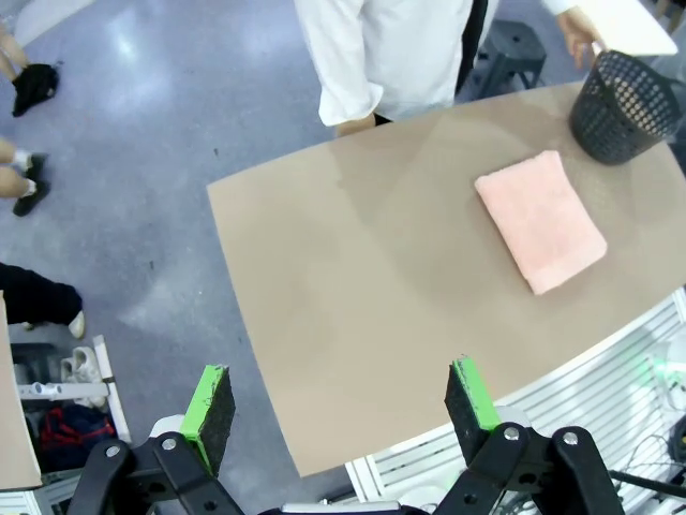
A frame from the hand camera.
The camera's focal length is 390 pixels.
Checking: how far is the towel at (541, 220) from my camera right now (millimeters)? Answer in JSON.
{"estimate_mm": 676}

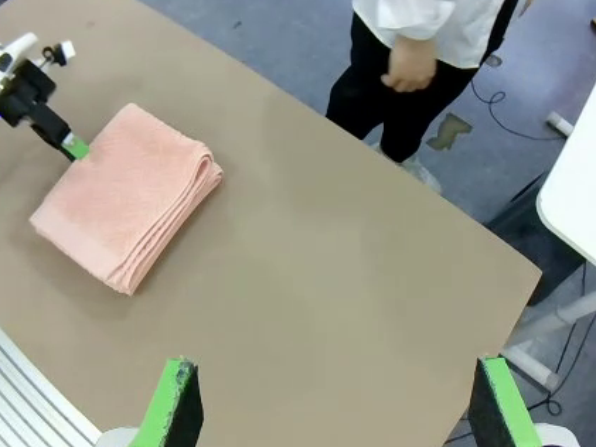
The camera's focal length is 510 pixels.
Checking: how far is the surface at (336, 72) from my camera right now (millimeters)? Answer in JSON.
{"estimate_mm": 1986}

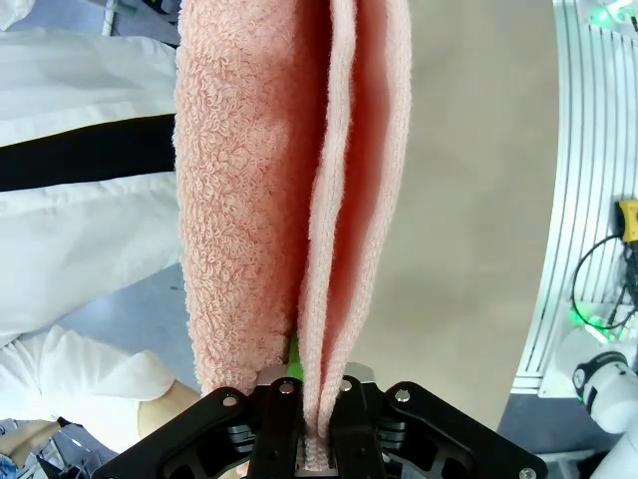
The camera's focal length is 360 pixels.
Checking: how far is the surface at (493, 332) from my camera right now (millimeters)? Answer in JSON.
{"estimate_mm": 544}

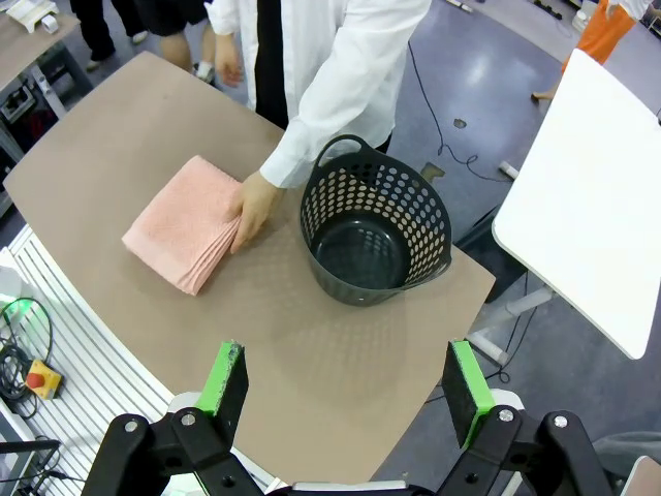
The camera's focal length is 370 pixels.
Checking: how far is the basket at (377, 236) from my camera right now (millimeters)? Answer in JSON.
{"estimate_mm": 782}

